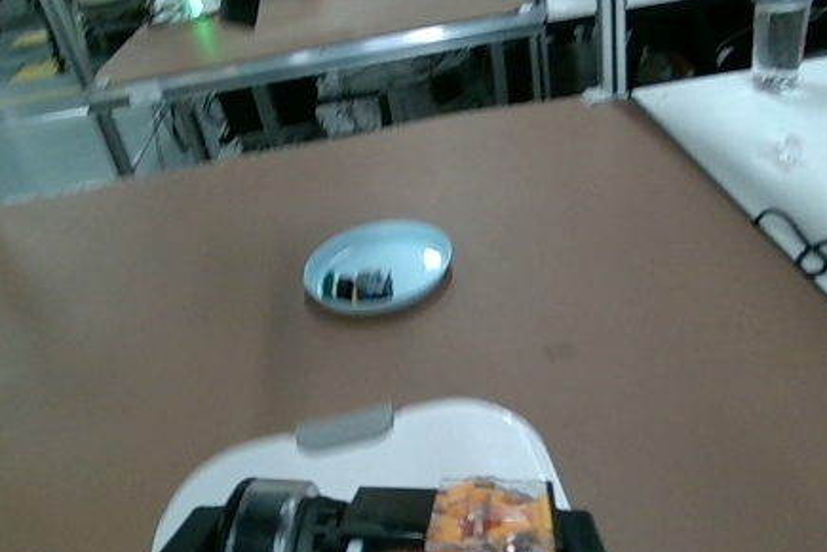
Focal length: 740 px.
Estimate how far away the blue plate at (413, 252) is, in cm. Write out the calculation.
Real size ≈ 18.2 cm
Edge pixels: (305, 278), (450, 258)
Apparent size = √((450 − 305)² + (278 − 258)²) = 146 px
Depth = focal length × real size / apparent size = 740 × 18.2 / 146 = 92.2 cm
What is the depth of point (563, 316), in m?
0.80
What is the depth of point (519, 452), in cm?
44.6
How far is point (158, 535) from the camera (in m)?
0.46
